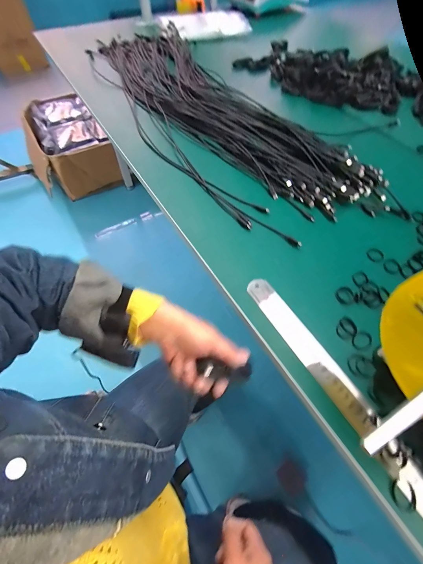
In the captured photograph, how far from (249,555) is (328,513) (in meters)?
0.743

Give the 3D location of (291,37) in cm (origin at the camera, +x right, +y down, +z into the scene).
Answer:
(41.1, -125.5, 132.7)

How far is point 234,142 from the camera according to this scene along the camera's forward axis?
59.9 cm

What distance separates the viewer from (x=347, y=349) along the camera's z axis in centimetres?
36.4

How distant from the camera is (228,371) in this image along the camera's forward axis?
342mm

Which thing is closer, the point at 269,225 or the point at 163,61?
the point at 269,225

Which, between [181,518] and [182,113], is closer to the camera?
[181,518]

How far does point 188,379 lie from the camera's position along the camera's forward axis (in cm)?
31.9

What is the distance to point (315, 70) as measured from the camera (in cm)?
81.8

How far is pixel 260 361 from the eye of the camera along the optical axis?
110.9 centimetres

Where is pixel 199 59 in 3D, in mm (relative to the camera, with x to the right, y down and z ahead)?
(-49, -873, 1013)

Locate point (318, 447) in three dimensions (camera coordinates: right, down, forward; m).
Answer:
(0.381, 0.589, 0.918)

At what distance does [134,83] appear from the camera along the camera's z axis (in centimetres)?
81.6

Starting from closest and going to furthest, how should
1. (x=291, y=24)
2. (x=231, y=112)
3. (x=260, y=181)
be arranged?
(x=260, y=181), (x=231, y=112), (x=291, y=24)

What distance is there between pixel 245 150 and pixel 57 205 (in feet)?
5.331

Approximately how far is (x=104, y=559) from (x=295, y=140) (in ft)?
2.330

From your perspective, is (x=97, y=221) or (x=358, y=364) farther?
(x=97, y=221)

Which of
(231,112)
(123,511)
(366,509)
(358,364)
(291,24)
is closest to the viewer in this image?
(123,511)

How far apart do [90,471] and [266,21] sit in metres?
1.815

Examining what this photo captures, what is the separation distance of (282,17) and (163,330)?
173.6 centimetres

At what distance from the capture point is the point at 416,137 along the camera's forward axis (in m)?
0.670

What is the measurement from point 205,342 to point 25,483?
0.704 feet

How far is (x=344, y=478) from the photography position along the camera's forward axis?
0.850 m
